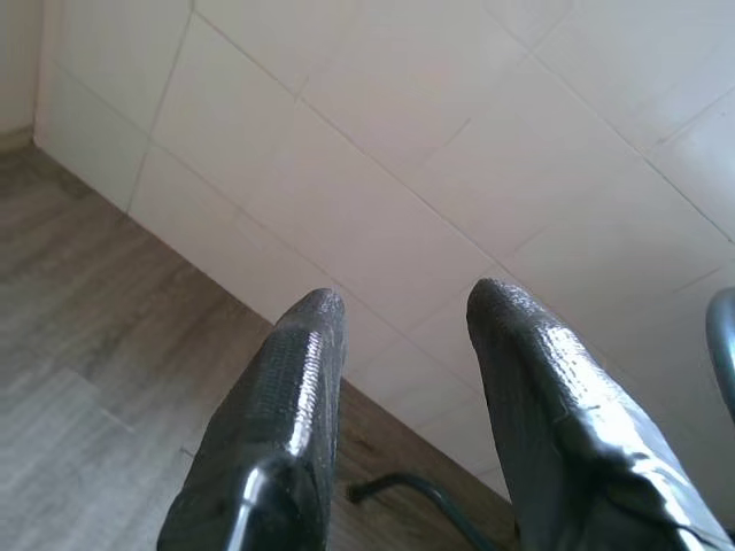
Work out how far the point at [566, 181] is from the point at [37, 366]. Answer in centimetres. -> 76.6 centimetres
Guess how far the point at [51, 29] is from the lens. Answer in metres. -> 0.702 metres
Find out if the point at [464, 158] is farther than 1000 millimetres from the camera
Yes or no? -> no
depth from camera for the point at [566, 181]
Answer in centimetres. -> 58.5 centimetres
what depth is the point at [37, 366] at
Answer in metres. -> 0.656 metres
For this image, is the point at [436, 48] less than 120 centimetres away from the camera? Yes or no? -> yes
